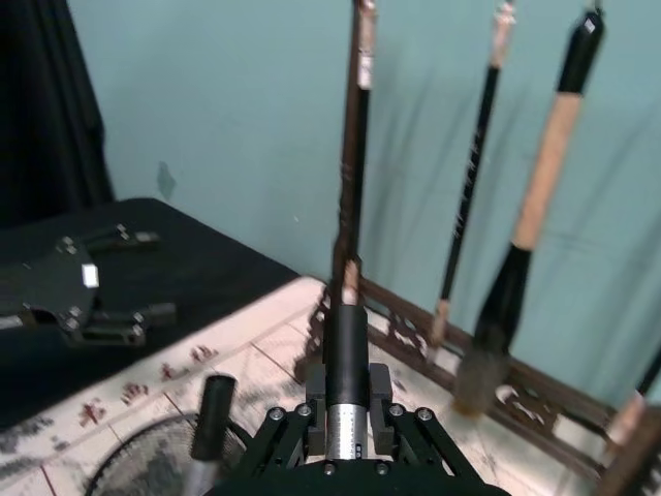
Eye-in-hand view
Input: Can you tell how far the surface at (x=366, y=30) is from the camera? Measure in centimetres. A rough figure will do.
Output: 26 cm
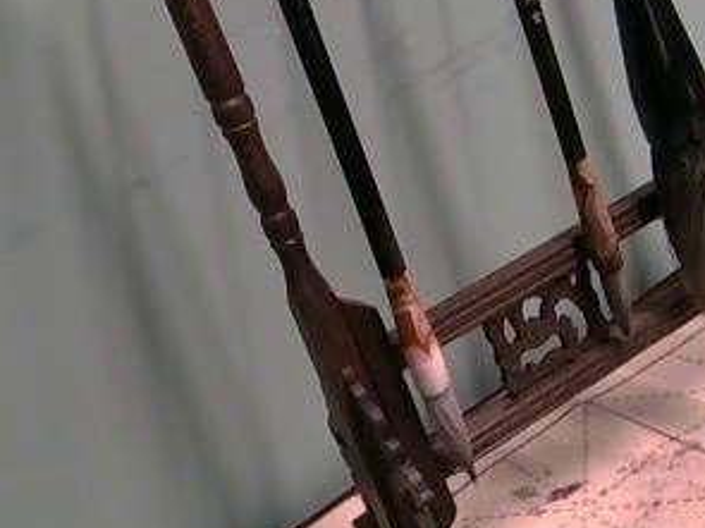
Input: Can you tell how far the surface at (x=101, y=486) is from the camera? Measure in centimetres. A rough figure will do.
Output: 36 cm
